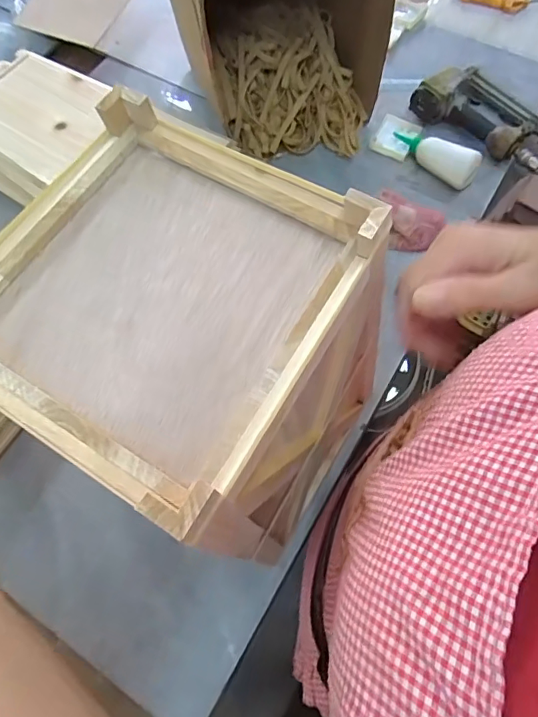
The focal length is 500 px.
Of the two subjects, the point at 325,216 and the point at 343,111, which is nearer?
the point at 325,216

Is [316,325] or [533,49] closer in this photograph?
[316,325]

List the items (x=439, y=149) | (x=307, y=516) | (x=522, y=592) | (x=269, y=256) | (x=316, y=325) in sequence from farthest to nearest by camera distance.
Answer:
(x=439, y=149) → (x=307, y=516) → (x=269, y=256) → (x=316, y=325) → (x=522, y=592)

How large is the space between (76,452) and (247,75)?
72.8 cm

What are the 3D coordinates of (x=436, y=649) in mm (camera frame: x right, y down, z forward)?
(57, 95, 176)

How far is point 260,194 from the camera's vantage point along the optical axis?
0.321m

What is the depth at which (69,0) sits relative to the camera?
2.956 ft

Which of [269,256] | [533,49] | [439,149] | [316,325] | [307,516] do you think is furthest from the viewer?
[533,49]

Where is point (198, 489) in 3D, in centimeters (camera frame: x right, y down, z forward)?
(-3.2, 5.9, 24.2)

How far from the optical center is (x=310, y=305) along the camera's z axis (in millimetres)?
290

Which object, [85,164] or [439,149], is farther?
[439,149]

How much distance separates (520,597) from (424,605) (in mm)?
38

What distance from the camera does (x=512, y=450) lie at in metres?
0.197

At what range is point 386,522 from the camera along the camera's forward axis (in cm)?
23.0

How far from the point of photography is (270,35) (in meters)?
0.780

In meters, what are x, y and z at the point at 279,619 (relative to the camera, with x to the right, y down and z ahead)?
(0.027, 0.537, 1.117)

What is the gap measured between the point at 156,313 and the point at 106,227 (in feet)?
0.240

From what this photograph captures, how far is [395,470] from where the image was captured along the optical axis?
255 mm

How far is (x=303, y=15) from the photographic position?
79.3cm

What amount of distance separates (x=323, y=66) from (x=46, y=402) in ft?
2.507

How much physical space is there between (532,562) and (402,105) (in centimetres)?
87.4

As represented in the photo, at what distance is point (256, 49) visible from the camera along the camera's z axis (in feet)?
2.507

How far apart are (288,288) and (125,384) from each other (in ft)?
0.369
